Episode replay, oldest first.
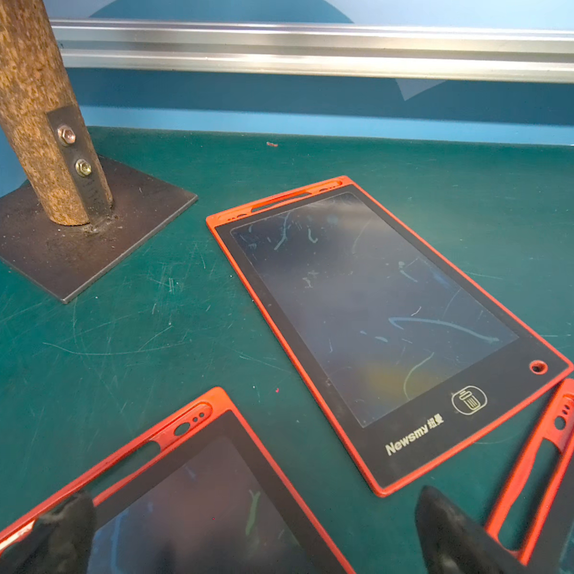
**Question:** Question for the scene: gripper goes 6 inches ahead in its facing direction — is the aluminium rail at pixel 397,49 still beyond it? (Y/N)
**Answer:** Y

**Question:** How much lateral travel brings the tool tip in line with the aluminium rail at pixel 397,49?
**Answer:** right by 4.8 inches

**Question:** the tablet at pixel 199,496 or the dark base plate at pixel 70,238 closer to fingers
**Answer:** the tablet

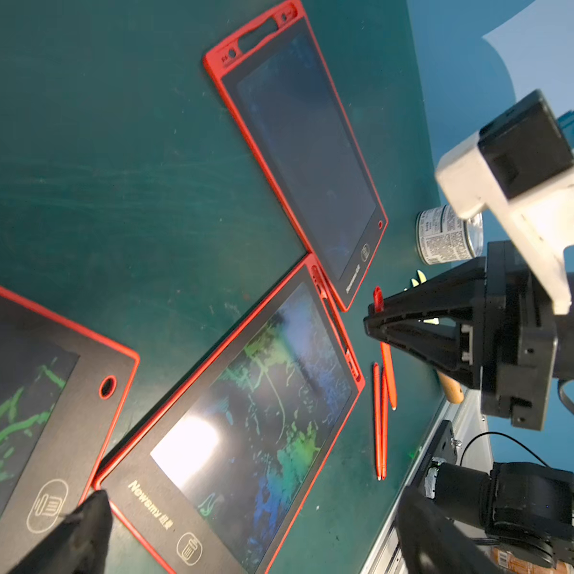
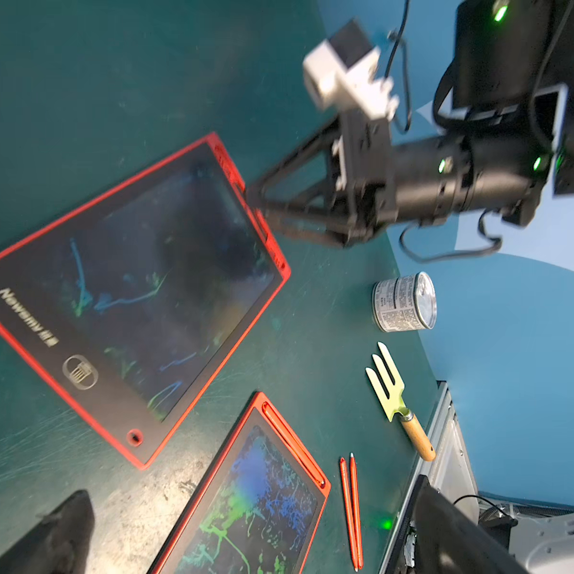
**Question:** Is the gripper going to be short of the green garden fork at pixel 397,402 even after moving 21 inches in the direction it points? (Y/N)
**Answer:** N

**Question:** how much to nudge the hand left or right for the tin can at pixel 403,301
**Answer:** right by 7.6 inches

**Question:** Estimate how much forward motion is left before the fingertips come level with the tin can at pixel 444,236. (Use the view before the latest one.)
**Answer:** around 13.4 inches

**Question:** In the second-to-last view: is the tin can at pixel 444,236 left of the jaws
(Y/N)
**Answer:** N

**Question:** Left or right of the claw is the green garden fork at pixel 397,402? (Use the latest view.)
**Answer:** right

